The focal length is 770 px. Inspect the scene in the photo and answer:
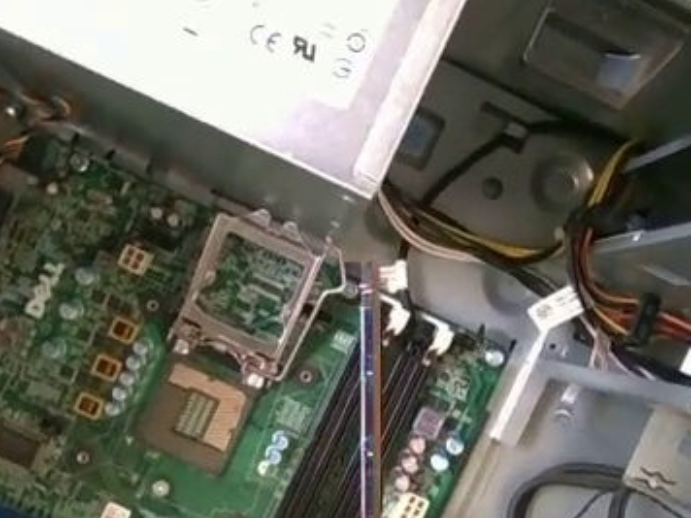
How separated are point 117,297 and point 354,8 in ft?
0.607

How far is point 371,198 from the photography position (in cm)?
20.4

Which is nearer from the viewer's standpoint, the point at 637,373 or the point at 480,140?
the point at 637,373

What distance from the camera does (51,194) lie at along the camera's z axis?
33.7 centimetres

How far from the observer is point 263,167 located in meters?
0.230

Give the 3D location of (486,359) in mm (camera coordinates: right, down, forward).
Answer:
(64, 46, 348)

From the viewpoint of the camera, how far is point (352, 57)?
0.206 meters

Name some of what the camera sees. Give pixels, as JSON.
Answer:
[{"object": "ram", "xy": [371, 437]}]

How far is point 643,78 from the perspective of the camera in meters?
0.213

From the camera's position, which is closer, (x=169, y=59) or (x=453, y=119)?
(x=169, y=59)

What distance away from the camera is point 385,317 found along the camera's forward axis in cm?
33.0

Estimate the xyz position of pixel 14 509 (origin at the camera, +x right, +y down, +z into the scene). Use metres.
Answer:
(-0.148, 0.112, 0.327)

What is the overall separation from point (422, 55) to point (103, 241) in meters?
0.188

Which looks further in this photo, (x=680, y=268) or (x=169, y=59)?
(x=680, y=268)

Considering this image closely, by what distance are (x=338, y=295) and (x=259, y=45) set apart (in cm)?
15.8

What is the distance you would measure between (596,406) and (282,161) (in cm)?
22.8

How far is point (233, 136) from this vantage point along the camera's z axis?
0.204 m

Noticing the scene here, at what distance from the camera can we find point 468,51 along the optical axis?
344mm
